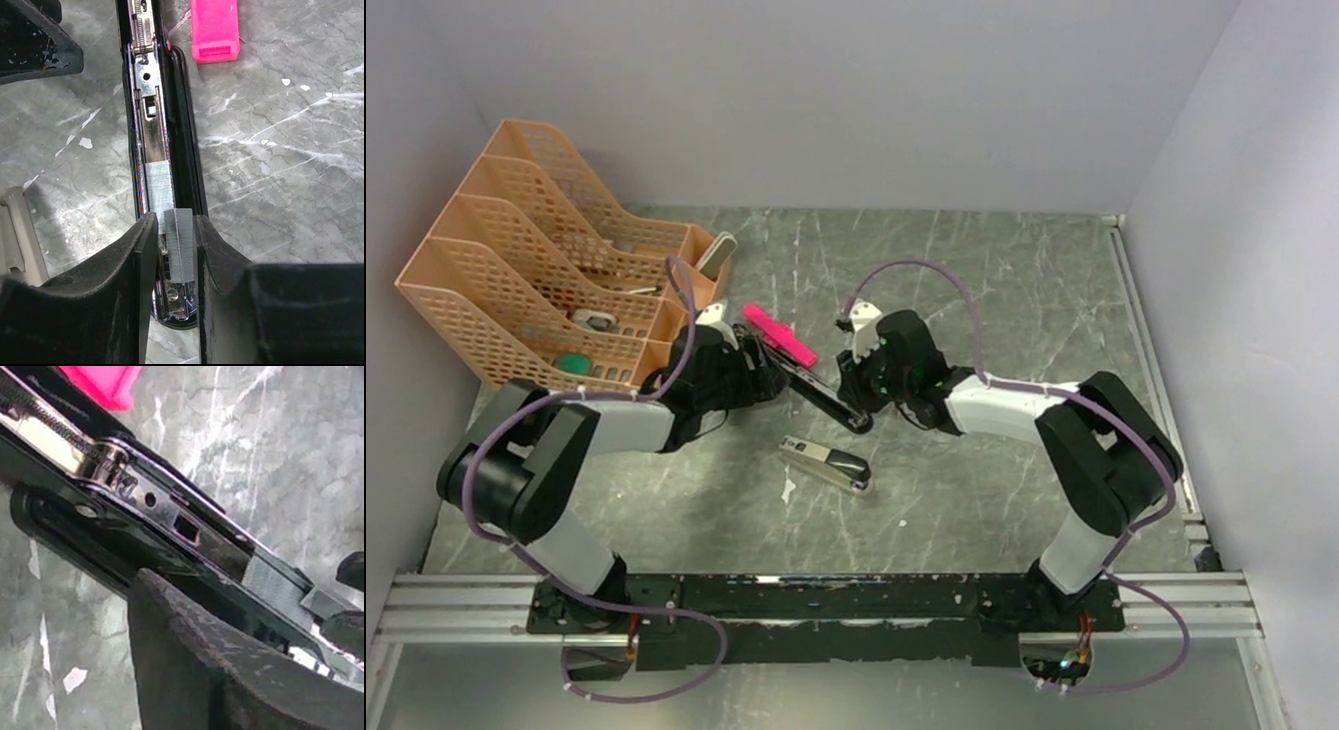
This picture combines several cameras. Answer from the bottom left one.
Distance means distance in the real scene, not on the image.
Between the point at (247, 645) and the point at (153, 393), the distance is 5 in.
Seen from the camera, the point at (153, 393) lies at a depth of 8 in.
A straight line from the point at (262, 720) to the point at (171, 369) would be 6 in long.
From where the picture was taken, the point at (262, 720) is about 3 in away.
From the viewpoint of this photo, the point at (171, 369) is 9 in away.
Measured from the camera, the point at (5, 402) is 6 in away.
In this image, the depth of the point at (333, 393) is roughly 11 in.
